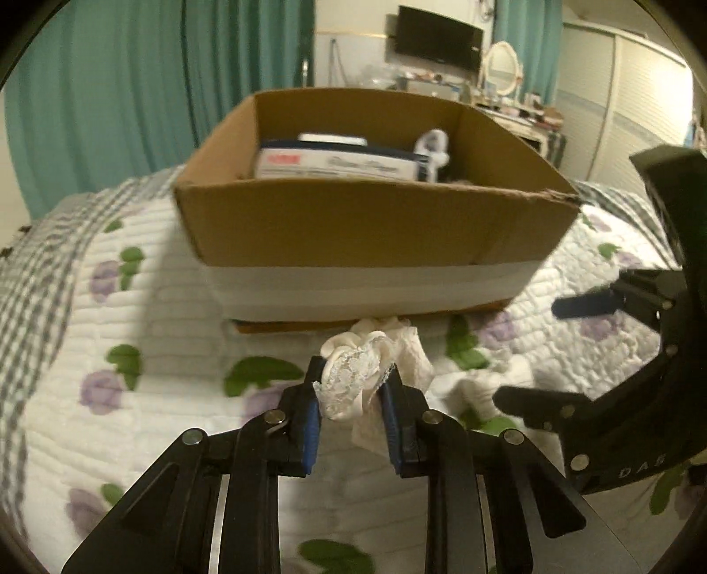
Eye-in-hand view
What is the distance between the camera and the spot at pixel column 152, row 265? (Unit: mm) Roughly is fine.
Its depth is about 187 mm.
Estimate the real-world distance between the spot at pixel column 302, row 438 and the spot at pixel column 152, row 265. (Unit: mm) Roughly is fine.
About 205 mm.
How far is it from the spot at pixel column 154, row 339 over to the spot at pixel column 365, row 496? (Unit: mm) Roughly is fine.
roughly 173 mm
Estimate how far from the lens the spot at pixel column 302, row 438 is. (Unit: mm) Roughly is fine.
It's about 72 mm away.
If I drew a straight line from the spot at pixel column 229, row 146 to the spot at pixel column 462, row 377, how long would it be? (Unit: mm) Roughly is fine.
About 214 mm apart.
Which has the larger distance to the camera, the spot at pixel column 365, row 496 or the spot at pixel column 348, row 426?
The spot at pixel column 348, row 426.
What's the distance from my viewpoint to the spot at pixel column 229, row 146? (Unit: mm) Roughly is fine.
Maybe 143 mm.
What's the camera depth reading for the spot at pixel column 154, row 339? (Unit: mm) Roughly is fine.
Depth: 160 mm.
